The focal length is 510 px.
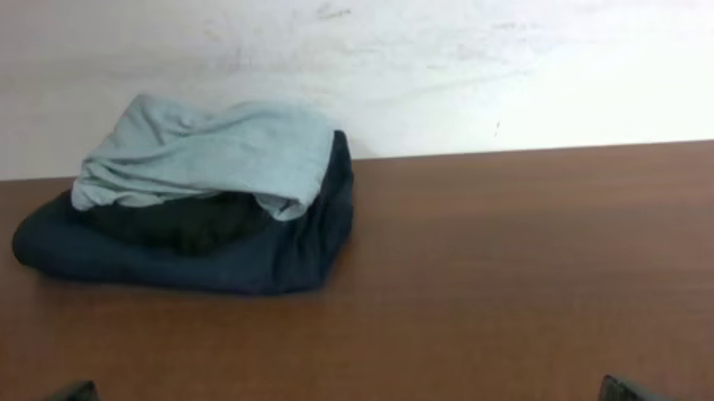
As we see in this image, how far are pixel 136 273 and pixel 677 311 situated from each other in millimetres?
409

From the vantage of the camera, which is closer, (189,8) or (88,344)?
(88,344)

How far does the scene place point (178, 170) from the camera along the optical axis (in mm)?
426

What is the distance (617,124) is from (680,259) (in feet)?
0.815

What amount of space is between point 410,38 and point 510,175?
7.34 inches

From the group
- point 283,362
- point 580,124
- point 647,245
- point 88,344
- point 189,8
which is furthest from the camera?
point 580,124

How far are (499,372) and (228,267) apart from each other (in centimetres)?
21.1

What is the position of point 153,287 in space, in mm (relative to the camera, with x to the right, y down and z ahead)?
(-170, 73, 420)

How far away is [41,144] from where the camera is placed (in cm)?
63.5

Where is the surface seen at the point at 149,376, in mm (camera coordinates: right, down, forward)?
(-139, 118, 331)

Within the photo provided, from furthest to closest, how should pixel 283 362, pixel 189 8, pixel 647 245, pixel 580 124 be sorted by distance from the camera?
pixel 580 124, pixel 189 8, pixel 647 245, pixel 283 362

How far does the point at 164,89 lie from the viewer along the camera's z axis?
599mm

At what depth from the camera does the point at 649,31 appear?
556mm

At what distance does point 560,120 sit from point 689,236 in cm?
21.8

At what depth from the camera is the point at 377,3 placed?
552 millimetres

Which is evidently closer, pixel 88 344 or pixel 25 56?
pixel 88 344

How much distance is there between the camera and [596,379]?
0.990 ft

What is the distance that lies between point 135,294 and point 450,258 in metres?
0.265

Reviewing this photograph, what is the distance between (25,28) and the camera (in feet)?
1.878

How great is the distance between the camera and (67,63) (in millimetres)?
589

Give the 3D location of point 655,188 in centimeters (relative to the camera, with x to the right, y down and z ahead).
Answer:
(30.0, -1.2, 51.1)

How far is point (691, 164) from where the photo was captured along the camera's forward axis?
55.1 cm

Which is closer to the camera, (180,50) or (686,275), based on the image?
(686,275)
